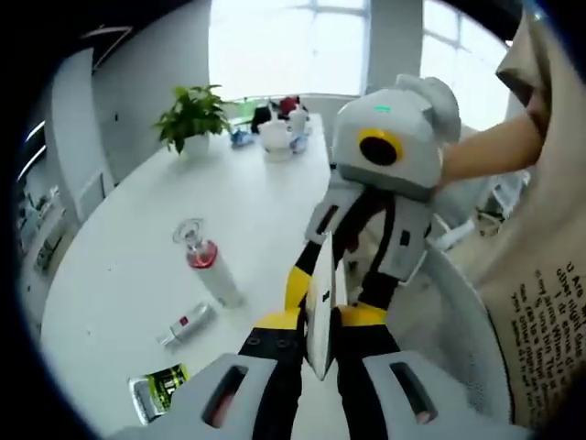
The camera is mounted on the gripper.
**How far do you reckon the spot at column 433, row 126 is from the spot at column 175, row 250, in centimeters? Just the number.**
49.7

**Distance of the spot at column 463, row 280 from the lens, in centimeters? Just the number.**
15.4

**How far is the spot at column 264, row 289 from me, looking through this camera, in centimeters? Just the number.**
31.9

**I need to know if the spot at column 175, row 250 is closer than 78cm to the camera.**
yes

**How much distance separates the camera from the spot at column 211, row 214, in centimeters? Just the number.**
46.8

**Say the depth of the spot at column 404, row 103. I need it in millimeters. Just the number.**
87

